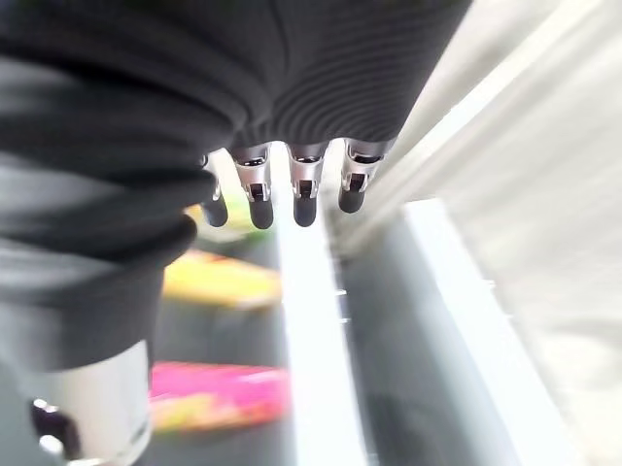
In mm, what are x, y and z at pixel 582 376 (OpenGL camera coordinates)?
(528, -237, -561)

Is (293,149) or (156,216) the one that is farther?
(293,149)

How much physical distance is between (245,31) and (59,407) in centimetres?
15.1

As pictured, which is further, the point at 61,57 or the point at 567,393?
the point at 567,393

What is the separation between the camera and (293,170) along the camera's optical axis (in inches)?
5.91

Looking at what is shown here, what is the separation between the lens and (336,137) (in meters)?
0.099

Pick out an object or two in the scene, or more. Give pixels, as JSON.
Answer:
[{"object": "yellow can", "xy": [219, 281]}, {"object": "pink can", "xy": [219, 395]}]

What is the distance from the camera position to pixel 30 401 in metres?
0.135

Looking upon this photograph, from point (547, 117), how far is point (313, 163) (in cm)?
100.8

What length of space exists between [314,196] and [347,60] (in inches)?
4.31

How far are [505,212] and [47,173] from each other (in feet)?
3.394

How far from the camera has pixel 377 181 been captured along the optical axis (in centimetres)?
128.4

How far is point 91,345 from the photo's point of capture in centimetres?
9.2

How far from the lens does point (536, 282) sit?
27.89 inches

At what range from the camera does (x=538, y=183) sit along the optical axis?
0.807 meters

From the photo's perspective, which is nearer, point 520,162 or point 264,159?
point 264,159

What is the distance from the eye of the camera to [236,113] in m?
0.066

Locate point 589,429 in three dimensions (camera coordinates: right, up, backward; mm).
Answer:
(518, -322, -532)
